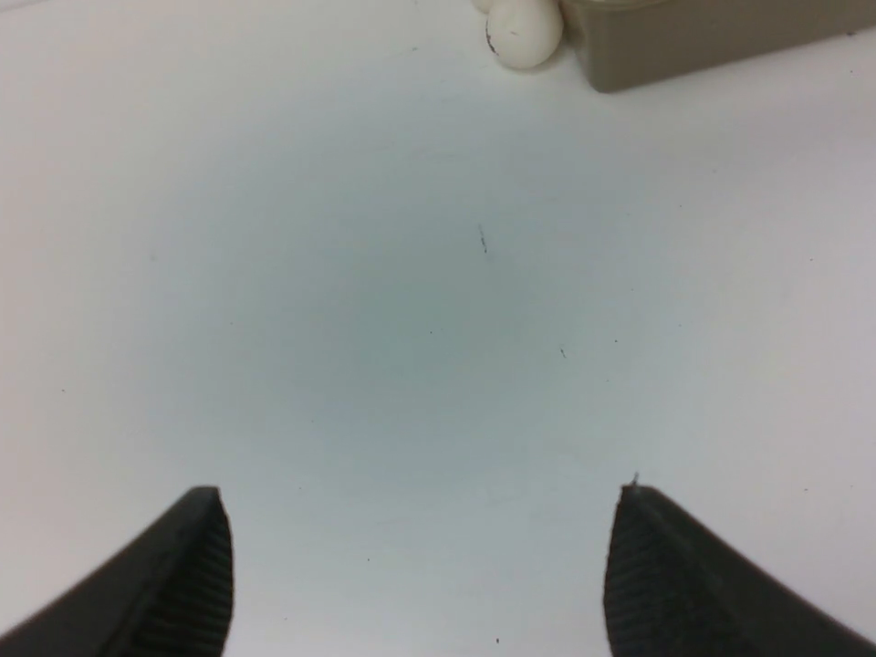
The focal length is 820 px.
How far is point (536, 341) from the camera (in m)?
0.367
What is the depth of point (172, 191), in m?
0.431
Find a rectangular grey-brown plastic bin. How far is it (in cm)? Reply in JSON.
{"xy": [690, 46], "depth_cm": 39.5}
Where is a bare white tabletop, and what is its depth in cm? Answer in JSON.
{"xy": [379, 301], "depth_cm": 38.5}
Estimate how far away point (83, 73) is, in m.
0.480
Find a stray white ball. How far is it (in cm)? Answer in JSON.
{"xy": [525, 32], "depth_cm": 41.4}
